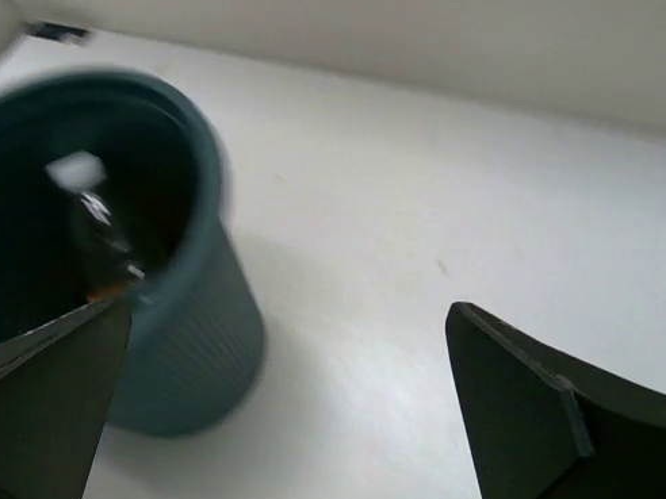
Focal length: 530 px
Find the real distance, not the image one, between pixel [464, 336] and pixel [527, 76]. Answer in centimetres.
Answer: Roughly 50.1 cm in a straight line.
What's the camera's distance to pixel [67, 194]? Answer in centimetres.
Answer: Around 39.0 cm.
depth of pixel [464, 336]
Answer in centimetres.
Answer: Looks like 13.8 cm.
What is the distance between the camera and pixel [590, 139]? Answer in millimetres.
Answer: 570 mm.
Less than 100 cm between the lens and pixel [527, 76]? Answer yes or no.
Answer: Yes
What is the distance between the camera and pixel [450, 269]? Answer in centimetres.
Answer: 51.5 cm or so.
